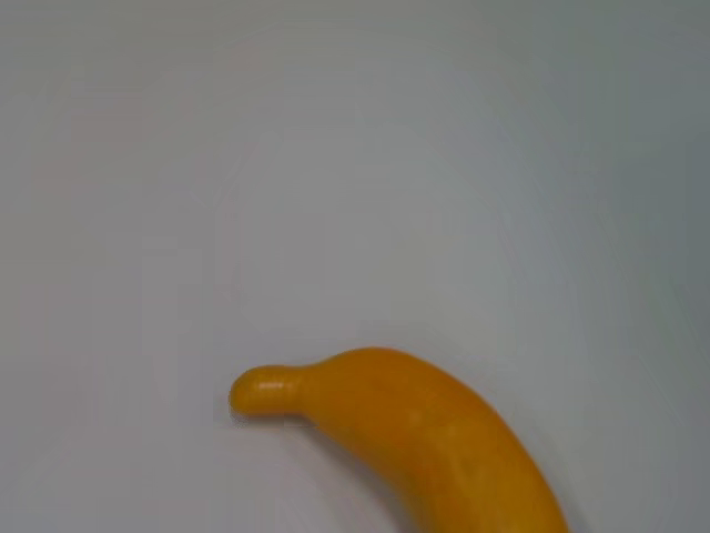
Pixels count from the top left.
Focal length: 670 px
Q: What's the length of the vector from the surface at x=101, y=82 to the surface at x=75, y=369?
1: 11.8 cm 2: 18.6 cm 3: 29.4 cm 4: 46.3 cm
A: 2
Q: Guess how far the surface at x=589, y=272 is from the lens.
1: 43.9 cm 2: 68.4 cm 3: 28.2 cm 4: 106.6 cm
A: 3
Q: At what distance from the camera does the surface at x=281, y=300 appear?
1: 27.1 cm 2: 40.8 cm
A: 1
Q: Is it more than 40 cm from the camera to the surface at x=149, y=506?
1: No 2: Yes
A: 1
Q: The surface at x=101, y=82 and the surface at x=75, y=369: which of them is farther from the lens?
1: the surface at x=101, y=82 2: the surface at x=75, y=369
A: 1
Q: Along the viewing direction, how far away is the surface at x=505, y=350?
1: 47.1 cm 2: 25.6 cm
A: 2
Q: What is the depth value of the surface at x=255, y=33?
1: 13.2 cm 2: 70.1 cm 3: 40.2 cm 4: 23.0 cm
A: 3
